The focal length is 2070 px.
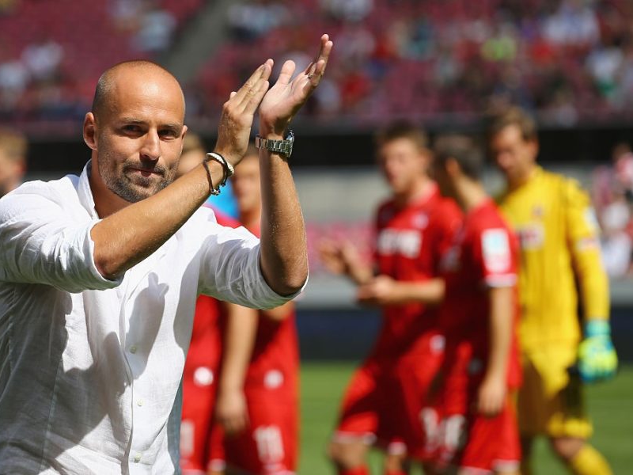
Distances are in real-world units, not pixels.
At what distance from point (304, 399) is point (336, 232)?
1465cm

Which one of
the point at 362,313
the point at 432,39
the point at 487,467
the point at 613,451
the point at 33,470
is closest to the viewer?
the point at 33,470

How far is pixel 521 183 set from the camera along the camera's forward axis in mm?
14440

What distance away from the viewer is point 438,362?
13076 millimetres

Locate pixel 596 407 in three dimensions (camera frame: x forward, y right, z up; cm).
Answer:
(2380, 322, -195)

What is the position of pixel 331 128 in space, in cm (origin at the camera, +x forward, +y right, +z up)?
(4232, 30, 223)

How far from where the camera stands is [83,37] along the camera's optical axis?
60.4 m

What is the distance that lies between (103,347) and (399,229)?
7.80 metres

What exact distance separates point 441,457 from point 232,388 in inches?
59.4

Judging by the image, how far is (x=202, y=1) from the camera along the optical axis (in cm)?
5967

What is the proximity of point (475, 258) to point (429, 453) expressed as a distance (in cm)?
129

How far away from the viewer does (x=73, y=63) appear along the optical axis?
58641mm

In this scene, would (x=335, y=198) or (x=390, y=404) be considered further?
(x=335, y=198)

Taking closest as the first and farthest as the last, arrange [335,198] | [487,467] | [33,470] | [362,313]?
[33,470] → [487,467] → [362,313] → [335,198]

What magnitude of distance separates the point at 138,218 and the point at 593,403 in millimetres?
19714

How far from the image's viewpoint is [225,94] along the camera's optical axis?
166 ft

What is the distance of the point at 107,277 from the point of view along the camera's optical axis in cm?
522

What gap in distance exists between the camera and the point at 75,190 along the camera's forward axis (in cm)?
621

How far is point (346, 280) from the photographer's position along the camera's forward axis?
3494 centimetres

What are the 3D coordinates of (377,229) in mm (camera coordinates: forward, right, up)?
(14206, 416, 52)

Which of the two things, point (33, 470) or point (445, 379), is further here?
point (445, 379)

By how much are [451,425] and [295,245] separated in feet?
20.4

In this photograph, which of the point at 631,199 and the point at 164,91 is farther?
the point at 631,199
